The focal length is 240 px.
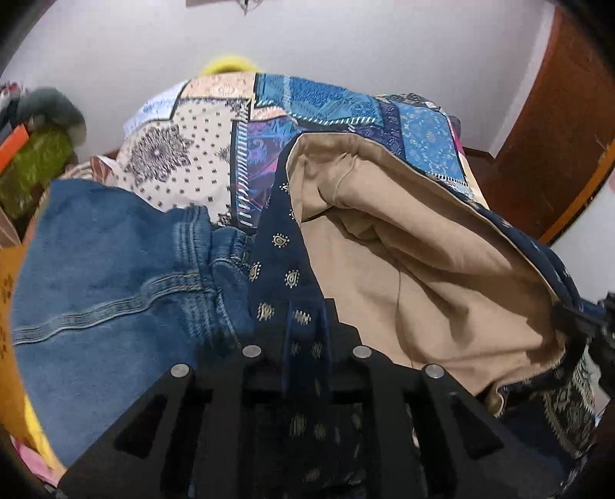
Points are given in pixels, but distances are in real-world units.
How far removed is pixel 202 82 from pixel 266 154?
0.736 ft

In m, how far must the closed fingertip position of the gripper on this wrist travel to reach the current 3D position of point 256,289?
0.032

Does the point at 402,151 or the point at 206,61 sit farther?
the point at 206,61

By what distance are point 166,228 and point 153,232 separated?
0.010 m

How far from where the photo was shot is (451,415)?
42 mm

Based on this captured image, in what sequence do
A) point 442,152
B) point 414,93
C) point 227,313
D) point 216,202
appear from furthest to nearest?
point 414,93 > point 442,152 > point 216,202 > point 227,313

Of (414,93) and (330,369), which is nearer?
(330,369)

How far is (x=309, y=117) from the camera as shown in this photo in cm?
38.7

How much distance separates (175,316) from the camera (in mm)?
109

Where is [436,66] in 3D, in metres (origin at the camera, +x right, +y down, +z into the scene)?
(0.757, -1.069, 0.930)

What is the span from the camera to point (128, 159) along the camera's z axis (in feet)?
0.804

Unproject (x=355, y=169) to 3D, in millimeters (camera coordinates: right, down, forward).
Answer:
(38, -63, 179)

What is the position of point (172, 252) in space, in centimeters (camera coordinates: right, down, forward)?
(-8.4, 0.3, 12.9)

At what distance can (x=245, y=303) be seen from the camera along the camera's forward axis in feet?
0.430

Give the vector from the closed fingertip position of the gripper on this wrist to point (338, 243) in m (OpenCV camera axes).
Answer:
(0.024, -0.038, 0.053)

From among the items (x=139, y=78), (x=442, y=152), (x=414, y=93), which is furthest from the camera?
(x=414, y=93)

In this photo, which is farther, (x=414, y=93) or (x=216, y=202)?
(x=414, y=93)

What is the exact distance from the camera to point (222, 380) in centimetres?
6.3

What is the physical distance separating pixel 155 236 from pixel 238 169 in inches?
7.21

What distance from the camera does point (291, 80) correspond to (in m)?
0.420

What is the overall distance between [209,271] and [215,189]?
171 millimetres

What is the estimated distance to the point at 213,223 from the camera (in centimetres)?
25.7

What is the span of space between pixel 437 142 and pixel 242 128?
430 mm

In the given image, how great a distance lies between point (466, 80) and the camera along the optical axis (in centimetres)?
98.9

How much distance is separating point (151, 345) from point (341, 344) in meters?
0.106

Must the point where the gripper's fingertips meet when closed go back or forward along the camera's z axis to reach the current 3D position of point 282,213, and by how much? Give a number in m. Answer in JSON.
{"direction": "forward", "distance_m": 0.022}

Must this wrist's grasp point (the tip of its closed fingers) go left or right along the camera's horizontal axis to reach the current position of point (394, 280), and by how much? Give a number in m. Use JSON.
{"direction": "right", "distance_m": 0.063}
